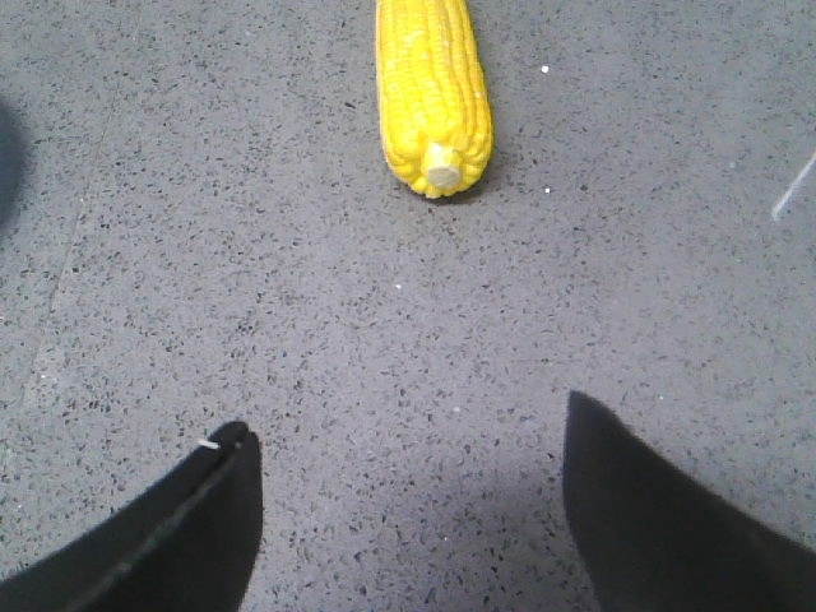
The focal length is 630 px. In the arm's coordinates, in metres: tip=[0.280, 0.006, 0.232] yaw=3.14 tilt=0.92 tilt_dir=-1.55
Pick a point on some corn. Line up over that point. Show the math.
Corn: at (435, 109)
Spot straight below the gripper: (431, 569)
Offset right in the picture ≈ 0.009 m
Offset up in the picture ≈ 0.170 m
Picture right, in the arm's axes = (cos(yaw), sin(yaw)) = (cos(3.14), sin(3.14)) = (-1.000, 0.002)
Picture up, in the arm's axes = (-sin(yaw), cos(yaw)) = (-0.002, -1.000)
Move = offset right × picture right + offset up × picture up = 0.009 × (-1.000, 0.002) + 0.170 × (-0.002, -1.000) = (-0.009, -0.170) m
Goal = tip + move = (0.280, 0.006) + (-0.009, -0.170) = (0.271, -0.164) m
Length of the move = √((-0.009)² + (-0.170)²) = 0.170 m
Already lined up (within 0.02 m)? 0.170 ≥ 0.02, so no
